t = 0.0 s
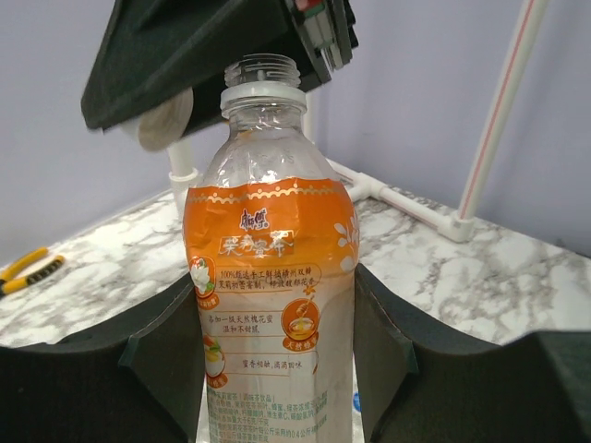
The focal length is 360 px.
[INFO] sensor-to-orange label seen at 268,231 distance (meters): 0.104
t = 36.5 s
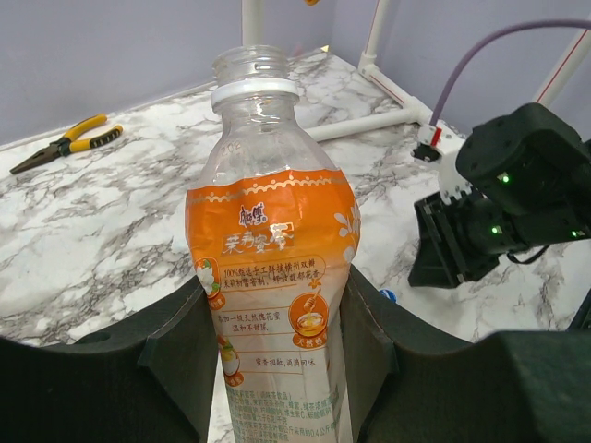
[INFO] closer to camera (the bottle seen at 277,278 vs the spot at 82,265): bottle seen at 277,278
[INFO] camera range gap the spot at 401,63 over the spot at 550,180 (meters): 0.540
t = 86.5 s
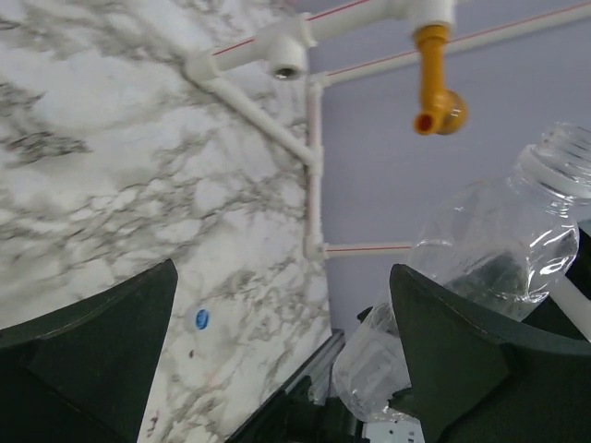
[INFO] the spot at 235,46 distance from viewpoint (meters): 0.413
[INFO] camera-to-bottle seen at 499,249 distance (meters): 0.165
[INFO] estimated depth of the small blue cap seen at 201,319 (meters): 0.440
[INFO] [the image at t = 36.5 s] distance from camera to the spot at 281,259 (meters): 0.103
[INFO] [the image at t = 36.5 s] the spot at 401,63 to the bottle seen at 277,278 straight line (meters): 0.835
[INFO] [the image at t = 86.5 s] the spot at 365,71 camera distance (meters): 0.768
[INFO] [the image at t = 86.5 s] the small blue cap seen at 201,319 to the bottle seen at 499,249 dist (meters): 0.361
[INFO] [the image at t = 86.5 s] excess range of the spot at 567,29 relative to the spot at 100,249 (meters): 0.301
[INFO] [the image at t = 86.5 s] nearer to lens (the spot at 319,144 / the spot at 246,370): spot at 246,370
